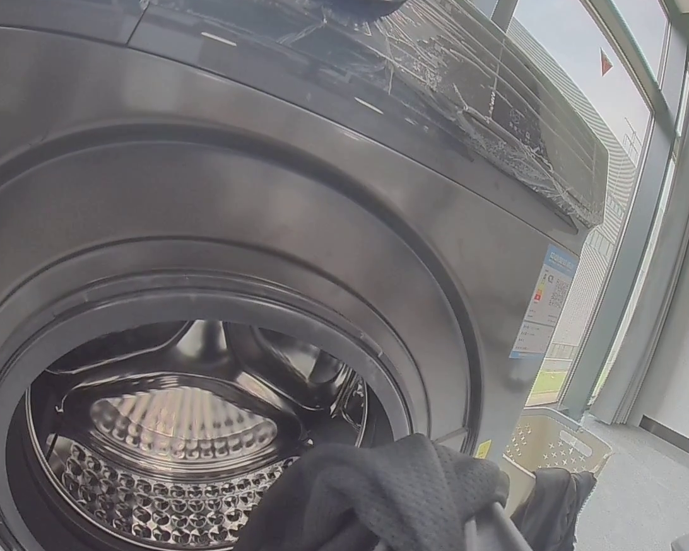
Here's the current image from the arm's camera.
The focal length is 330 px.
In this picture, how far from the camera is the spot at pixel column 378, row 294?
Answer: 7.9 inches
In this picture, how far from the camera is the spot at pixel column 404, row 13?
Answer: 5.7 inches
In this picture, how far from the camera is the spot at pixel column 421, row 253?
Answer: 7.8 inches
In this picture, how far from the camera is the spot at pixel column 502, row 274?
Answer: 8.8 inches
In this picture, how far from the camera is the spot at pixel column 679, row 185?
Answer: 48.3 inches
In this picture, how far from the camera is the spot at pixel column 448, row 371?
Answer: 9.3 inches
